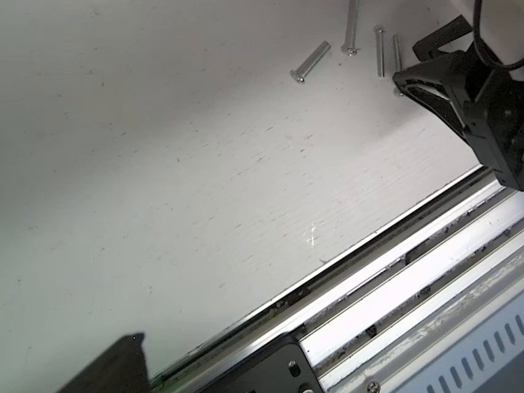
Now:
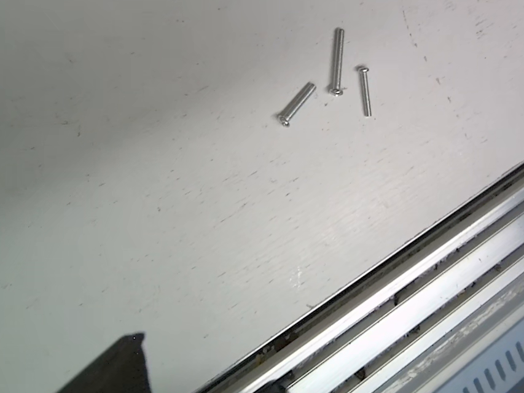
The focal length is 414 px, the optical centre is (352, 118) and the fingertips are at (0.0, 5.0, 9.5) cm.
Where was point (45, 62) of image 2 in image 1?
[70, 13]
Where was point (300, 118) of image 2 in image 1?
[315, 76]
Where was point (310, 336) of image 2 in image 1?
[322, 292]
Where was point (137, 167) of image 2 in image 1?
[158, 118]
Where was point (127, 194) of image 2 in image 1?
[148, 144]
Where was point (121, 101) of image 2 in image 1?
[143, 53]
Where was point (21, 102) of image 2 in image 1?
[47, 51]
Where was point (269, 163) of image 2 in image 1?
[285, 119]
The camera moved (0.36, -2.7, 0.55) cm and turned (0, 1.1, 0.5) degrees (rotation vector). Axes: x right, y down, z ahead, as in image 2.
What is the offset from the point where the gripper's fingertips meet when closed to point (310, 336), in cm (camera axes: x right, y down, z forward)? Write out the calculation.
Same point in image 1: (322, 292)
Lens distortion: small
Without the rotation = (322, 292) rotated by (0, -1.1, -0.5) degrees = (316, 293)
Disparity in y = 293 - 336 = -43 px
Pixels from centre = 293 - 118 = 175 px
Depth = (focal length * move down - pixels from centre * move ahead) / disparity = (414 * (-2.7) - 175 * 0.55) / (-43) = (-1117.8 - 96.25) / (-43) = -1214.05 / (-43) = 28.2 cm
Right of the camera ~ -2.9 cm
Down from the camera ~ 13.9 cm
Offset = (right, down, depth) - fingertips = (-2.9, 13.9, 28.2) - (0.0, 5.0, 9.5) = (-2.9, 8.9, 18.7) cm
Between the fingers? no
